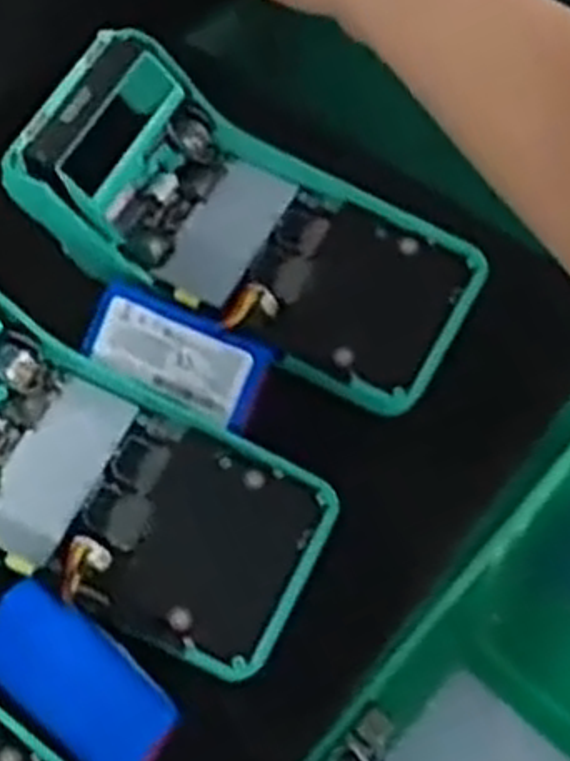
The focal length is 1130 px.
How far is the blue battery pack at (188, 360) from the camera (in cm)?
40.9
